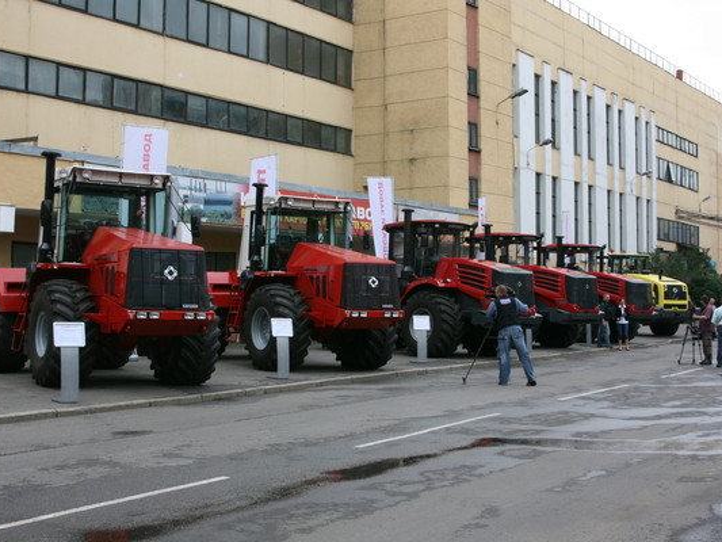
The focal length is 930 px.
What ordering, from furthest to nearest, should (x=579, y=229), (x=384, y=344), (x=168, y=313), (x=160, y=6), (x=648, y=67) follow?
(x=648, y=67) → (x=579, y=229) → (x=160, y=6) → (x=384, y=344) → (x=168, y=313)

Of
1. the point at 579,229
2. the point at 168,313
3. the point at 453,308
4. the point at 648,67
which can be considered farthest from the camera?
the point at 648,67

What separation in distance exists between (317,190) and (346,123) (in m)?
9.52

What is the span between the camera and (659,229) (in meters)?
64.4

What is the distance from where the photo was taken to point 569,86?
50.9 meters

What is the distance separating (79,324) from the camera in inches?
538

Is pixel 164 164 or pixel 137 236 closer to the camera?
pixel 137 236

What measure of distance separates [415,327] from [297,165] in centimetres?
1543

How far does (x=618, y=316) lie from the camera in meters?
30.6

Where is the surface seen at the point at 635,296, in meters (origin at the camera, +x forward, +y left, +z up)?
(31.87, -9.42, -0.86)

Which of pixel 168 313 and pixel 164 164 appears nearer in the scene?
pixel 168 313

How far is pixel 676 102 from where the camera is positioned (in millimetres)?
67827

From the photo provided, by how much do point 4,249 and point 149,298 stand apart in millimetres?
9927

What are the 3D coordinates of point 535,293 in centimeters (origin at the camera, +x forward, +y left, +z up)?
(2765, -520, -67)

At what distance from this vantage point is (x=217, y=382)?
16.6m

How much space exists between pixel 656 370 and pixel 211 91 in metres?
17.9

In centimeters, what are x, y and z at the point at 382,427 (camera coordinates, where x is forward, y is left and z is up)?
(1176, -27, -199)

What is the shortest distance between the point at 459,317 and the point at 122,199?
965 centimetres

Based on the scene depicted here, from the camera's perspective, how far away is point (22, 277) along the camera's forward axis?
17.2 m

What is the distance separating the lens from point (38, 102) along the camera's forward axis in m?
25.7

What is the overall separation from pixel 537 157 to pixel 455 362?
27.2 metres

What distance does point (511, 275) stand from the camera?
23226 millimetres

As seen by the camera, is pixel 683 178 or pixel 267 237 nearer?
pixel 267 237
